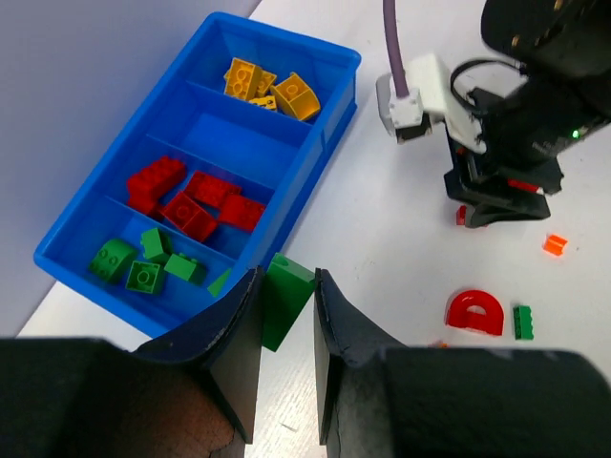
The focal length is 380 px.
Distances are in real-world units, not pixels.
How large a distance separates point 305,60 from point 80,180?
0.957 feet

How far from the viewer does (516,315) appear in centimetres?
36.4

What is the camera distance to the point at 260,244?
346mm

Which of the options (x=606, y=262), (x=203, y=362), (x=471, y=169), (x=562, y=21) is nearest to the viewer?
(x=203, y=362)

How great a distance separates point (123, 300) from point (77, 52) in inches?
9.54

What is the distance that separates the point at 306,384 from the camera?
370 mm

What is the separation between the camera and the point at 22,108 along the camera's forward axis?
1.095 ft

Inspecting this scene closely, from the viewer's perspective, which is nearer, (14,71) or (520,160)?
(520,160)

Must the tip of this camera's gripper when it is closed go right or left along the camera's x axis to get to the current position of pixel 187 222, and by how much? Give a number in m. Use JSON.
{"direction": "left", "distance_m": 0.116}

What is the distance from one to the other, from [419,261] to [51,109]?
39.9 cm

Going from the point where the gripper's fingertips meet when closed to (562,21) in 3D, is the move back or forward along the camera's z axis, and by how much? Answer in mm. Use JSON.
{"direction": "forward", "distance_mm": 26}

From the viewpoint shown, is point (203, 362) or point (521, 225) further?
point (521, 225)

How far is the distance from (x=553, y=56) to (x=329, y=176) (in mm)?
275

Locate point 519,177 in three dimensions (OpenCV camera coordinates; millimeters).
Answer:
(158, -39, 272)

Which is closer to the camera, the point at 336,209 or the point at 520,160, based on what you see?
the point at 520,160

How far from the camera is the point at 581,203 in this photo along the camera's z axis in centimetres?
39.9

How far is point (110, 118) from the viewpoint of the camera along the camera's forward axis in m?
0.420

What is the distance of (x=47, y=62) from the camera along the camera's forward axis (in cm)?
33.6

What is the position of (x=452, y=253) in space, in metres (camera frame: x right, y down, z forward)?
(0.158, 0.023, 0.397)

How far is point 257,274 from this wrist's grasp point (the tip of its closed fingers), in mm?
18

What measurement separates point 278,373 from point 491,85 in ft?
1.397

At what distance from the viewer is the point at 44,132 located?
36.0 cm

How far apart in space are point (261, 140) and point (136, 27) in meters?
0.181

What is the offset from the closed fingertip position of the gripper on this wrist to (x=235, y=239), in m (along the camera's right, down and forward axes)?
(-0.072, -0.008, 0.277)

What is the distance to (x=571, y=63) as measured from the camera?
0.192m

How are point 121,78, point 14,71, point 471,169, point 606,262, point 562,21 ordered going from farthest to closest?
point 121,78, point 606,262, point 14,71, point 471,169, point 562,21

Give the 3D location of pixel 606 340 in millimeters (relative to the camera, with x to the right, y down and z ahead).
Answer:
(288, 104, 352)
